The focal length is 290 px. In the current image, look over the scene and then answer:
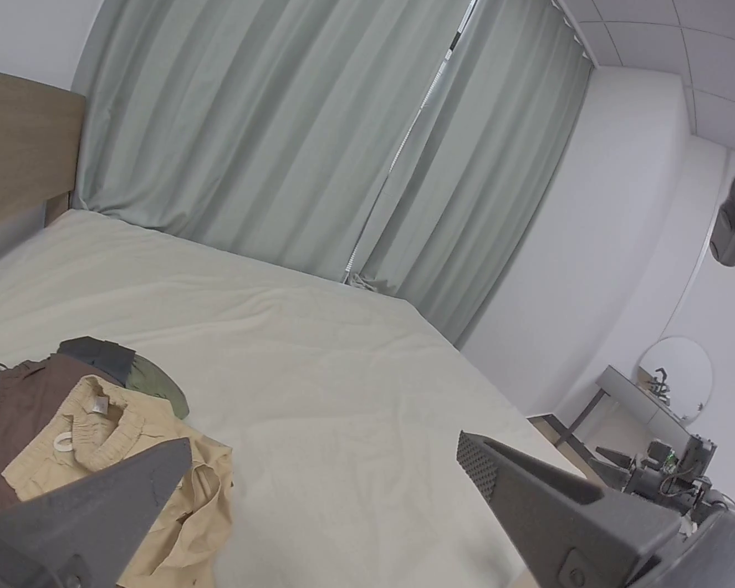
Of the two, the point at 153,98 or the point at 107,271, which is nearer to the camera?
the point at 107,271

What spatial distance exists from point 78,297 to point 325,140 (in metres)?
1.163

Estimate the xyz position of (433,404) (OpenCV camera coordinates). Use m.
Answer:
(0.225, 0.359, 0.914)

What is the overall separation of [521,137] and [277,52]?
1.606m

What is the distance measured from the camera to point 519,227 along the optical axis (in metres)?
2.121

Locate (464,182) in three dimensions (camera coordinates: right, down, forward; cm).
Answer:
(62.3, -69.1, 172.8)

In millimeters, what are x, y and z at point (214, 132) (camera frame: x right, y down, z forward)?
(-613, -684, 992)

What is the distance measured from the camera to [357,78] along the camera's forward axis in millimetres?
1155

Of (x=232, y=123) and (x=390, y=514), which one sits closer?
(x=390, y=514)

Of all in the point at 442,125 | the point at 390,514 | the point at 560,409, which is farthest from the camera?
the point at 560,409

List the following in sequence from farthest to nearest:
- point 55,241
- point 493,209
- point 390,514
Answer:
1. point 493,209
2. point 55,241
3. point 390,514

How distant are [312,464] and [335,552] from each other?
17.2cm

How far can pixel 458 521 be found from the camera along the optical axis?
1.681 ft

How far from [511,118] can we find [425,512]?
6.888 feet

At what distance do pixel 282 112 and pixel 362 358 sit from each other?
106.9 centimetres

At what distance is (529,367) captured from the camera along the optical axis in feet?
7.025

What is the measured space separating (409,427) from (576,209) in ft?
7.222

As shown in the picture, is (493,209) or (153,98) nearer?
(153,98)

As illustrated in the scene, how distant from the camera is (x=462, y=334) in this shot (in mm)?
2474

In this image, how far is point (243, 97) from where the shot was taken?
0.976m

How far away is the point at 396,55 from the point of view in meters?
1.171

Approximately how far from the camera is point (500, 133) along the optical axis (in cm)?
163.8

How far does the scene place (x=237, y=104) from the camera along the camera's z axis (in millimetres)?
979
